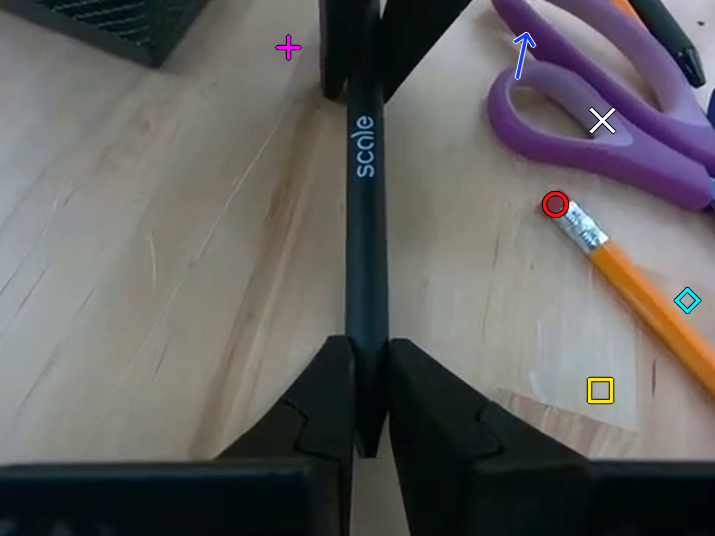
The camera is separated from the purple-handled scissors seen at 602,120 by 0.157 metres.
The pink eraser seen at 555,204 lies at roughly 0.142 metres from the camera.
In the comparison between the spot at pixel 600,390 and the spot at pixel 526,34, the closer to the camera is the spot at pixel 600,390.
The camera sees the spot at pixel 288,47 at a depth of 0.147 metres.
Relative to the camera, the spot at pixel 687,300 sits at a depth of 0.144 metres.
